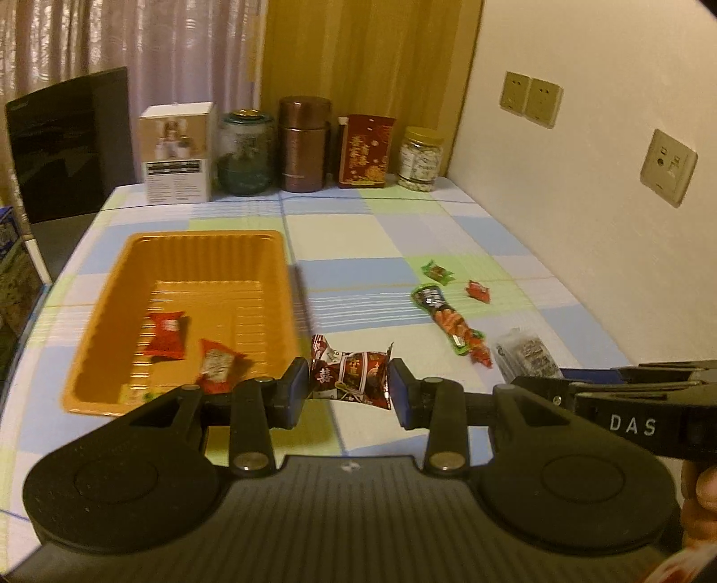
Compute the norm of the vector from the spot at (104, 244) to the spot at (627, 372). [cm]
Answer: about 67.7 cm
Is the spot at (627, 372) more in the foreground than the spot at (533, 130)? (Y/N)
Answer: Y
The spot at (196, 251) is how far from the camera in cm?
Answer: about 40.7 cm
